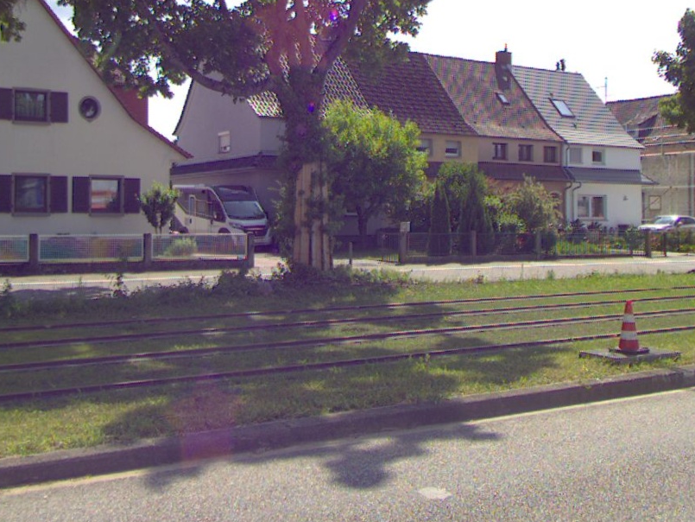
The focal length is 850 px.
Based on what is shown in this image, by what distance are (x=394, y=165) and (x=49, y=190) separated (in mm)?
14308

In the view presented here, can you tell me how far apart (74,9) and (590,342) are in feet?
39.6

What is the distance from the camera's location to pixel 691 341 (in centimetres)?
986

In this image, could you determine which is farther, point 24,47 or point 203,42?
point 24,47

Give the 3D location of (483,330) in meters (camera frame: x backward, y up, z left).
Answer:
(-11.38, -0.86, -1.76)

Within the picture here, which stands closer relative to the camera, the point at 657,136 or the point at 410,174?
the point at 410,174

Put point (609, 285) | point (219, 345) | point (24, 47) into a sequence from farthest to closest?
point (24, 47) > point (609, 285) > point (219, 345)

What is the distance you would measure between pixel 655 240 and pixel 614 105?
24.0 m

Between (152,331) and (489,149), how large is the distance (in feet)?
120

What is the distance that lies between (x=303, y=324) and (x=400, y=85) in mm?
34390

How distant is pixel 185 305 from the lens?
44.0 feet

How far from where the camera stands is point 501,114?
47125 millimetres

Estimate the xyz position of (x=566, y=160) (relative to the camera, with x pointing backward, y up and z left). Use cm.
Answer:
(-4835, 544, -1222)

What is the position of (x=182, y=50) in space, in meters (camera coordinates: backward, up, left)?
(-16.78, 4.09, 3.34)

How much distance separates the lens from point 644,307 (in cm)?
1418

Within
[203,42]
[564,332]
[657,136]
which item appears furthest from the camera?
[657,136]

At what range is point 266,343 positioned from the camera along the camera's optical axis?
9.88 meters

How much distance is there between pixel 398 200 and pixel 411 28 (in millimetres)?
16152

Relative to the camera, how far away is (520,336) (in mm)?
10385

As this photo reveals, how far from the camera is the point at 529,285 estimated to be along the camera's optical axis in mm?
17671

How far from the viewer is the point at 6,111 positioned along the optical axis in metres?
26.9

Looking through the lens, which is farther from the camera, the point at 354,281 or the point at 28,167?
the point at 28,167

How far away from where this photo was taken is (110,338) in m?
10.3
